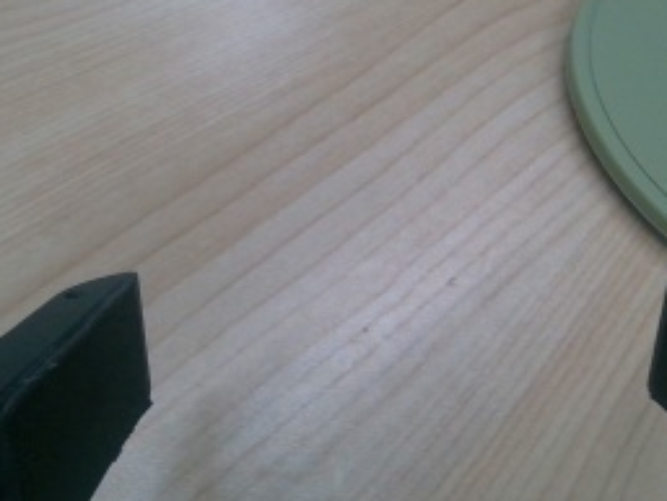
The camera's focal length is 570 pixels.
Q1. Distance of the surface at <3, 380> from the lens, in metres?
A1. 0.060 m.

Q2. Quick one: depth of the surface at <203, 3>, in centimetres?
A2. 18.9 cm.

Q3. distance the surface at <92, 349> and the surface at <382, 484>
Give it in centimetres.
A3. 7.1 cm.

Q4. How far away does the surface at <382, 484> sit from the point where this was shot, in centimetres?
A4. 11.7 cm.

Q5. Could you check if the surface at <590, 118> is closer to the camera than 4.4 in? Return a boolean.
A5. False

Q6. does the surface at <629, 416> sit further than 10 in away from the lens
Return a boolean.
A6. False

